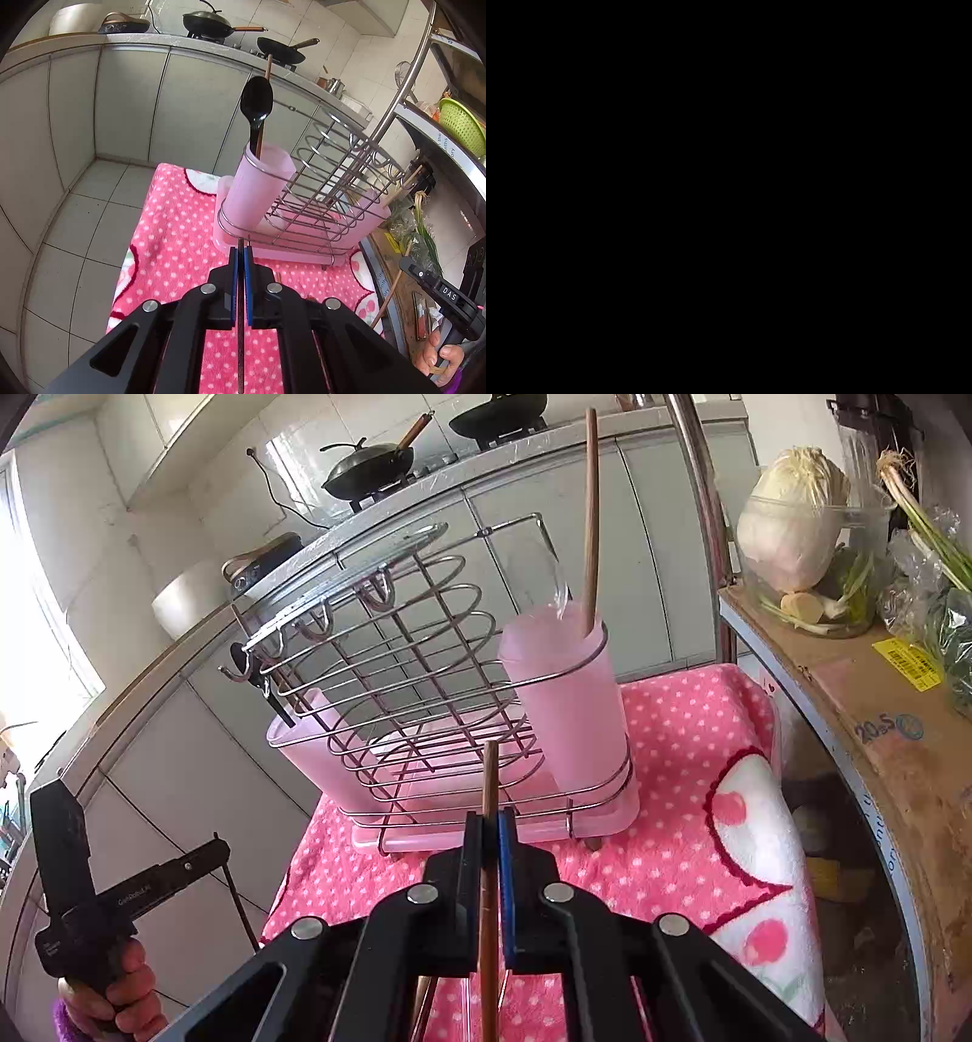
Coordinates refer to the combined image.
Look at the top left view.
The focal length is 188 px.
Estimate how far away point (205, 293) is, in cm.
7.6
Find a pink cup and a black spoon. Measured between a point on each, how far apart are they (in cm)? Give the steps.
Pink cup: at (258, 187), depth: about 20.3 cm
Black spoon: at (257, 100), depth: about 17.0 cm
Difference in the image plane: about 8.8 cm
Depth difference = 20.3 - 17.0 = 3.3 cm
Distance = sqrt(difference in the image plane^2 + depth difference^2) = sqrt(8.8^2 + 3.3^2) = 9.4 cm
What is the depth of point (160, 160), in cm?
99.7
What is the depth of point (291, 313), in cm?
6.3
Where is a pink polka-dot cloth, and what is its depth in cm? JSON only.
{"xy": [169, 242], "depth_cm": 26.2}
